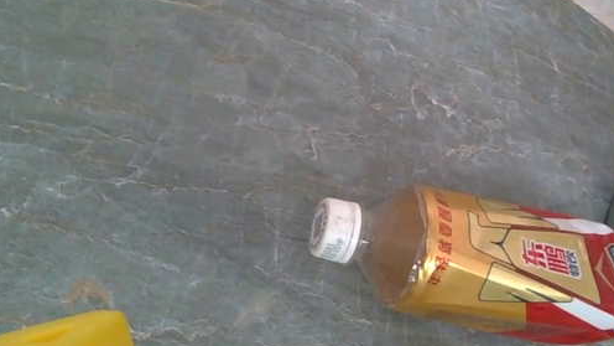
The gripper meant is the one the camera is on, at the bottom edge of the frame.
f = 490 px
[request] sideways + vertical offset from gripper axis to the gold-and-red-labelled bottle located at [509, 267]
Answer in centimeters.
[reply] It's 6.7 centimeters right and 8.0 centimeters down.
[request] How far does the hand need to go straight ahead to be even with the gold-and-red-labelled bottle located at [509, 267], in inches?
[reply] Around 4.8 inches forward.
